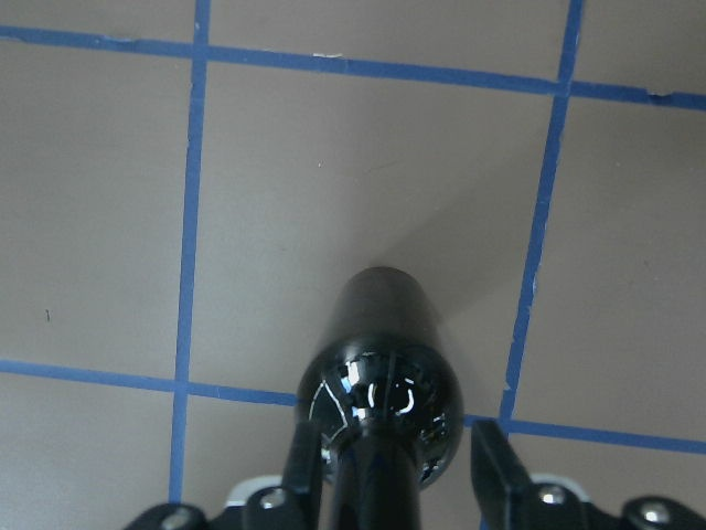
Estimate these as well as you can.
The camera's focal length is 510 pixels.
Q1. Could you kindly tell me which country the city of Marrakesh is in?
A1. Marrakesh is in Morocco.

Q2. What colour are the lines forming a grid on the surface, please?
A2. Blue.

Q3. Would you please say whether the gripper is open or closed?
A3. It is open.

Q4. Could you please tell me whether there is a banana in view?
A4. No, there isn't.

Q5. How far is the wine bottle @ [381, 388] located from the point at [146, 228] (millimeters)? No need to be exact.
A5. Around 243 mm.

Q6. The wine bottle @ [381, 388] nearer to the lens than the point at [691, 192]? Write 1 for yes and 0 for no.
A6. 1

